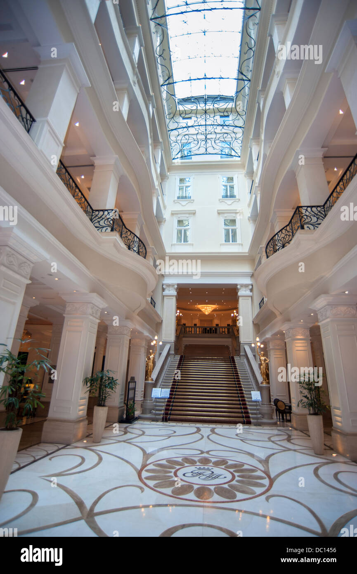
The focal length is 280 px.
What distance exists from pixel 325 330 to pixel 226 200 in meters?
13.3

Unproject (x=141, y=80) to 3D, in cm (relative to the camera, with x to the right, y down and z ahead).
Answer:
(-141, -796, 1067)

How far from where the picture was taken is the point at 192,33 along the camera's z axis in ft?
39.7

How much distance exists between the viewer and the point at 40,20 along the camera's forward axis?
4793 mm

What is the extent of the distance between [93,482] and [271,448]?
4133 mm

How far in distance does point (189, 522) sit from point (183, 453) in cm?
291

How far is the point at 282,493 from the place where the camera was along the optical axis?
371 cm

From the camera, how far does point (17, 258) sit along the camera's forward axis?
4.16m

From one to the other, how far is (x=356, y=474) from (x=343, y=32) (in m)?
7.18

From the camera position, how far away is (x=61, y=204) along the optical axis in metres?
4.97

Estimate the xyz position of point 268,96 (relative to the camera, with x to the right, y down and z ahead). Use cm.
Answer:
(311, -661, 962)

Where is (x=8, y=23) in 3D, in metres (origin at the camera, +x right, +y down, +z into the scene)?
(-3.33, -5.16, 5.43)

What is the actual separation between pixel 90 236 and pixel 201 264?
11.3 metres

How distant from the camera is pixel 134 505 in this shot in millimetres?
3217

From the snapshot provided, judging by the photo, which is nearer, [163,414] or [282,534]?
[282,534]

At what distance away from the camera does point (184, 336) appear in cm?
1995

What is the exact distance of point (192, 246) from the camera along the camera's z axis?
17.4 meters

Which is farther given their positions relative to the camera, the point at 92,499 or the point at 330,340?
the point at 330,340

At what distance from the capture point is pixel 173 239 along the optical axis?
1762 centimetres

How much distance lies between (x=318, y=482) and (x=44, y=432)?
18.3ft
